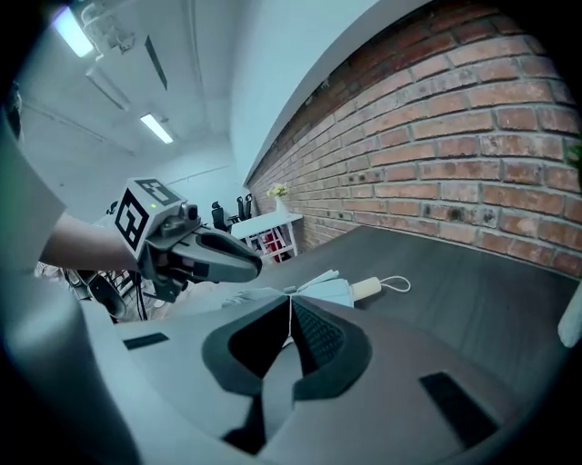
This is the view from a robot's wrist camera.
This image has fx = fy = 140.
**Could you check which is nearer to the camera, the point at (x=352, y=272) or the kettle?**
No kettle in this image.

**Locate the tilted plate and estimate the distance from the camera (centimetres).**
Not in view.

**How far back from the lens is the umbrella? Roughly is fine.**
21 cm.

